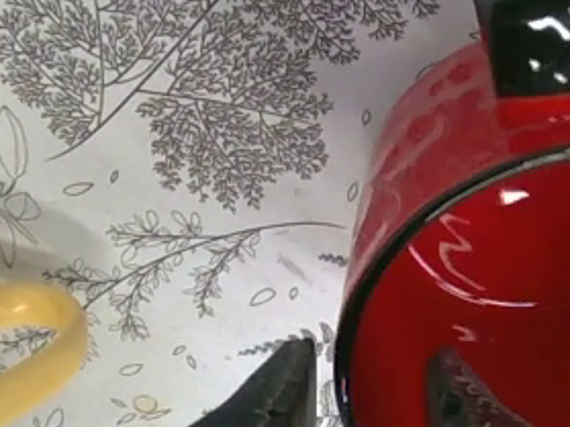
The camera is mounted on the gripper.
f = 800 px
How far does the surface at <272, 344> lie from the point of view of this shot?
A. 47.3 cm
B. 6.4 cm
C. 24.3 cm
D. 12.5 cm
C.

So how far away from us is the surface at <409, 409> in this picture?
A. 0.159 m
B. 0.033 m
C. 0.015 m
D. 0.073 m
A.

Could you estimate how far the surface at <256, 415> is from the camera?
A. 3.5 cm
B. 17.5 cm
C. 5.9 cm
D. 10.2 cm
D.

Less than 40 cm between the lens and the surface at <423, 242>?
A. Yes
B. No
A.

